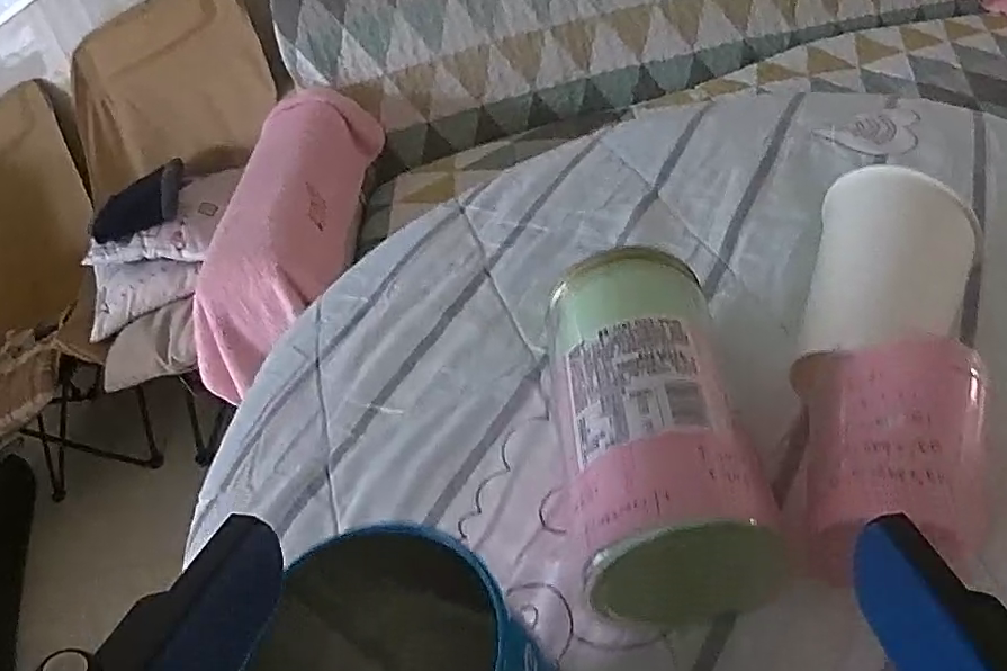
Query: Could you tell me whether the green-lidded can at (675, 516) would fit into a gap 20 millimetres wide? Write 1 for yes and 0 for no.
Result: 0
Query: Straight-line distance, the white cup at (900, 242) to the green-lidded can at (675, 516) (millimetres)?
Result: 140
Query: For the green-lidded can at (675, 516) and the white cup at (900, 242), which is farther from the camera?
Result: white cup
